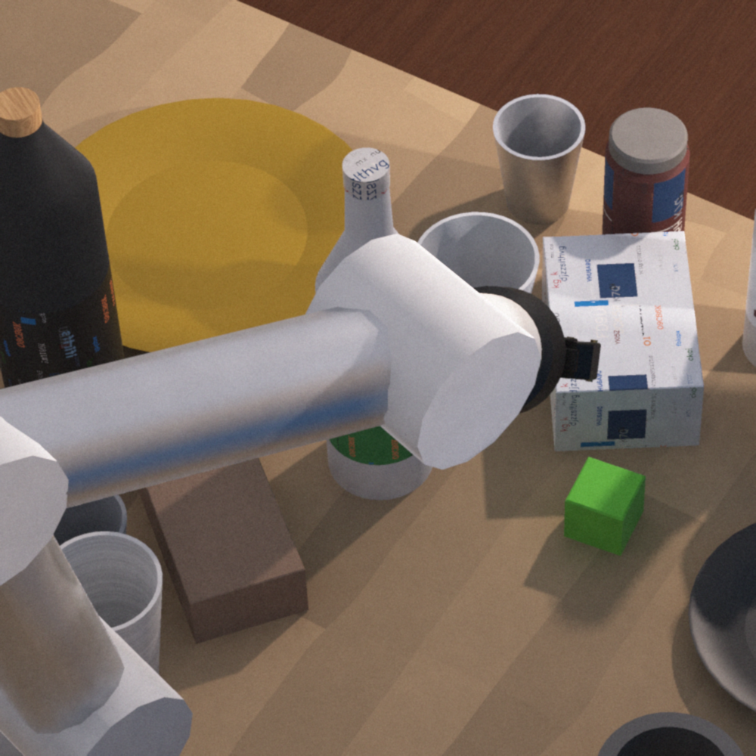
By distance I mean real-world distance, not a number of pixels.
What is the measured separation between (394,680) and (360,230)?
310 millimetres

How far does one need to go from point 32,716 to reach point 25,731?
3.2 cm

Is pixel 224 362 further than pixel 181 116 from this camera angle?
No

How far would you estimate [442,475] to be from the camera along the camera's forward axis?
2073mm

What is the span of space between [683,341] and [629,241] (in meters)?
0.102

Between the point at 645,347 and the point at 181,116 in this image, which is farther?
the point at 181,116

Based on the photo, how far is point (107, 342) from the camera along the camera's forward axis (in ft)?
6.674

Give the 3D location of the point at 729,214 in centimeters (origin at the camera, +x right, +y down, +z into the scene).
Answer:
(26.8, -12.5, 222.5)

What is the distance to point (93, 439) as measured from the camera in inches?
58.68

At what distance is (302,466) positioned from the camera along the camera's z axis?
2082 mm

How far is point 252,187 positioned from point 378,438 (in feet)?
1.068

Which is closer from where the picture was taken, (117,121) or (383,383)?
(383,383)

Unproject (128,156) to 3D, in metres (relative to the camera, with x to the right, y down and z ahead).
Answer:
(-0.194, -0.173, 2.270)

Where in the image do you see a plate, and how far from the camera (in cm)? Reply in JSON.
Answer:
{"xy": [215, 215], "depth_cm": 223.6}

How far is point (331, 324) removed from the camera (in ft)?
5.101

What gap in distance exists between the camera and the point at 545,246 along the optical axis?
2120mm

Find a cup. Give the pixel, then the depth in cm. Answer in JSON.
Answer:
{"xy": [538, 155], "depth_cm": 223.5}

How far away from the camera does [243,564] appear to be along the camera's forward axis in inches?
77.49

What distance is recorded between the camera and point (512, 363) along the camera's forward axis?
1.572 m
